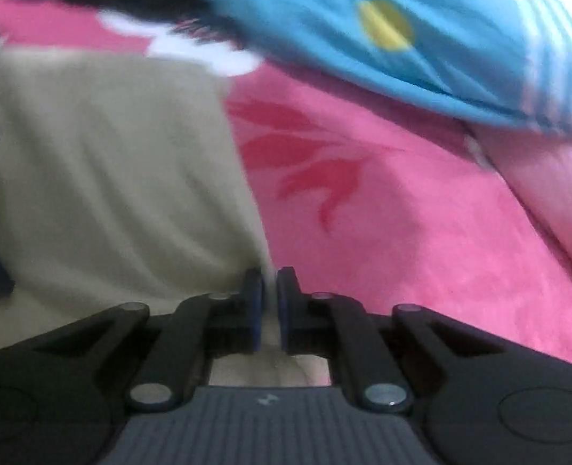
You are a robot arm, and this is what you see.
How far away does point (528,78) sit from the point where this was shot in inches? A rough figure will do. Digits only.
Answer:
11
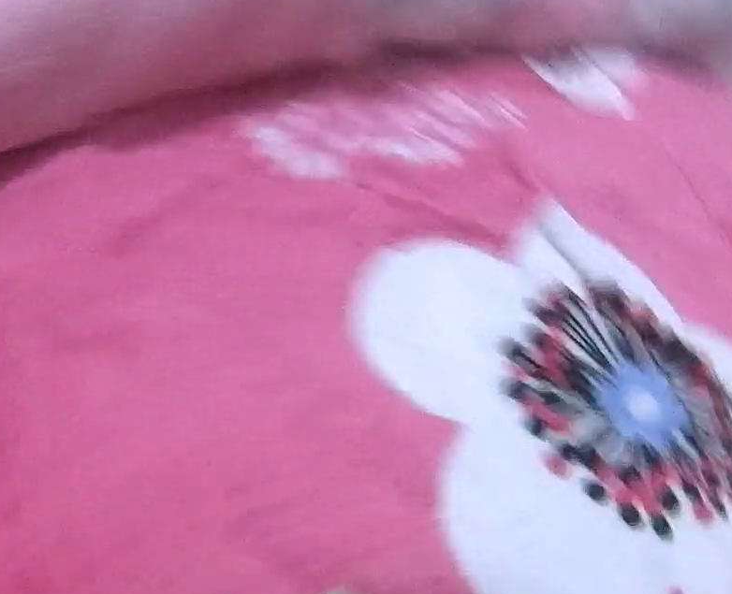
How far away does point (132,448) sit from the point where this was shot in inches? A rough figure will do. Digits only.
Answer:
9
